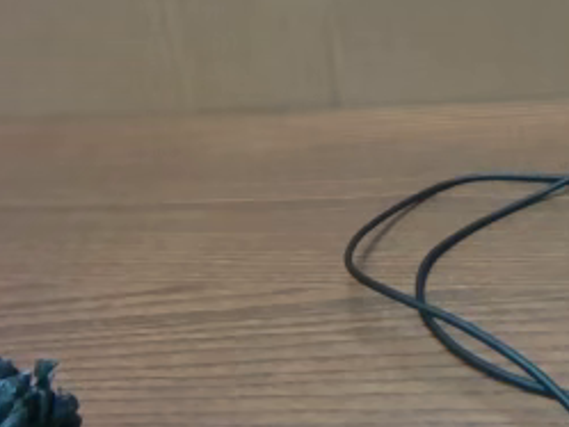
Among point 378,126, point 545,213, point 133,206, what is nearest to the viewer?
point 545,213

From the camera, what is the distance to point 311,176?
0.55 meters

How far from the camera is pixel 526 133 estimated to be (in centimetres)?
54.7

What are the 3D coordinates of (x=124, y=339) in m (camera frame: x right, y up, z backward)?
(-0.083, -0.066, -0.429)

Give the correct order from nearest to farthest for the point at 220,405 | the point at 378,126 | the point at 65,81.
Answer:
the point at 220,405 < the point at 378,126 < the point at 65,81

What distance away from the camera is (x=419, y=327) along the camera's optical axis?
0.39 meters

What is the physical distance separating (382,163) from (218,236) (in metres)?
0.13

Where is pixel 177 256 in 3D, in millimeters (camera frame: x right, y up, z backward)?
(-65, -26, -490)

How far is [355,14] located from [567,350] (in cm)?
35.9

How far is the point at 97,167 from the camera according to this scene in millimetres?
632

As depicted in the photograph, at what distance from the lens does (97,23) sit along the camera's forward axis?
686mm

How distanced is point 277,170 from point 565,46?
25.4 cm

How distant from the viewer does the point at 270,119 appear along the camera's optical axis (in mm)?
656

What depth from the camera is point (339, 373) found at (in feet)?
1.22

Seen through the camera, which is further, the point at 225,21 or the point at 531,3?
the point at 225,21

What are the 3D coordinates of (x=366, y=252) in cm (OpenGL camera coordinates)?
(5.1, -2.3, -45.3)

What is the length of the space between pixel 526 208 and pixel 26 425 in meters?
0.41

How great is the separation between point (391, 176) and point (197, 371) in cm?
20.5

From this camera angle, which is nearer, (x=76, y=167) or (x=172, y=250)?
(x=172, y=250)

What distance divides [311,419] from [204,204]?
0.23 metres

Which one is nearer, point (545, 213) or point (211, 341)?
point (211, 341)

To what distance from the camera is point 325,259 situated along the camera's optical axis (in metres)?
0.46

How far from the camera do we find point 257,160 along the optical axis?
0.59 metres
